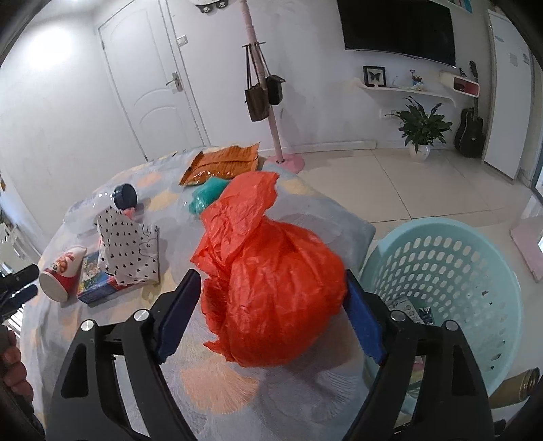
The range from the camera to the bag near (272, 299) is 92 millimeters.
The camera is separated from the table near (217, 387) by 100 millimeters.
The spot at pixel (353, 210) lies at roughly 1177 millimeters from the camera.
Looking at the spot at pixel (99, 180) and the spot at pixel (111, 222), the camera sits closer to the spot at pixel (111, 222).
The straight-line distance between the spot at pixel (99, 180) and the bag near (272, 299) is 2101 millimeters.
